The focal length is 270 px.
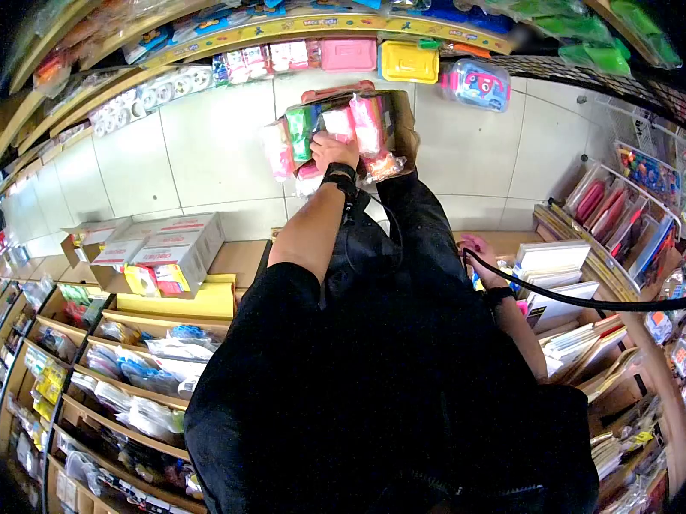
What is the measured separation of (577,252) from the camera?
39.97 inches

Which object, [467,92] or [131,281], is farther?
[131,281]

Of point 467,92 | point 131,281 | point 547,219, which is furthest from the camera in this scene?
point 547,219

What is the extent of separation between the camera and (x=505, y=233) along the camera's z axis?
5.385 feet

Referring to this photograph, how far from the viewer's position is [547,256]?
98.8cm

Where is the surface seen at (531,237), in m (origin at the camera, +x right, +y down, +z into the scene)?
(1.432, -0.143, 1.637)

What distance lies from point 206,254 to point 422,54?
1256 mm

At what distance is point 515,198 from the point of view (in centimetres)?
142.9

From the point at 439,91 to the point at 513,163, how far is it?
0.654 metres

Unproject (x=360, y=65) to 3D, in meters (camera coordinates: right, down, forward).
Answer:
(0.062, -0.741, 0.827)

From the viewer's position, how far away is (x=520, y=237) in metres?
1.639

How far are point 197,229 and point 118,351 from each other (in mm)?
712

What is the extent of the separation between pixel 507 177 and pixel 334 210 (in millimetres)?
1379

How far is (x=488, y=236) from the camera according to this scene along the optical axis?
5.284 feet

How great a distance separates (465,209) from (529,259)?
0.559m

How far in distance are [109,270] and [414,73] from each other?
1949 mm

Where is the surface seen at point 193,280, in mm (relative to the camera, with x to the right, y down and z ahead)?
(-624, 99, 981)

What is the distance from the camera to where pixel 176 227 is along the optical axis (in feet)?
3.894

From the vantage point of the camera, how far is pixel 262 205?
4.203ft

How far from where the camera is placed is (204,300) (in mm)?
1023

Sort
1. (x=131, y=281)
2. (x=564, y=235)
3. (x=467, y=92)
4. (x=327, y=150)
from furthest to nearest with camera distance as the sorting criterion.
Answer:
(x=564, y=235), (x=131, y=281), (x=467, y=92), (x=327, y=150)

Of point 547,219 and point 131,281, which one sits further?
point 547,219

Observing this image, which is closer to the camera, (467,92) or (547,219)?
(467,92)
